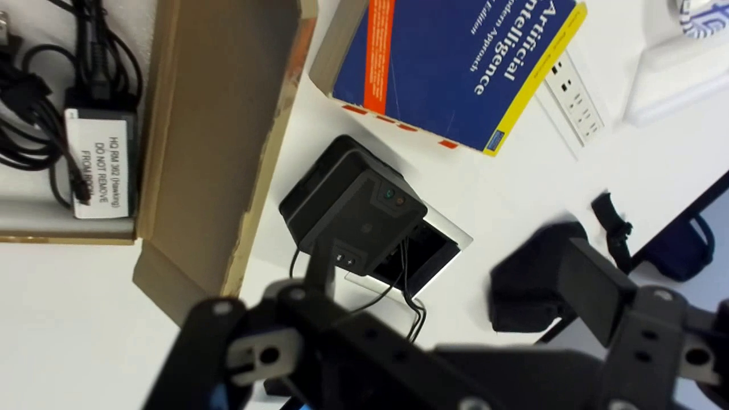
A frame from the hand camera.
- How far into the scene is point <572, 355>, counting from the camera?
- 95 millimeters
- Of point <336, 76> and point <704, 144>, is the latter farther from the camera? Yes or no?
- yes
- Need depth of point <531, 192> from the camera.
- 699 millimeters
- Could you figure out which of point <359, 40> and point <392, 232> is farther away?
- point <392, 232>
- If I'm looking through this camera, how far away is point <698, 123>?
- 778 millimeters
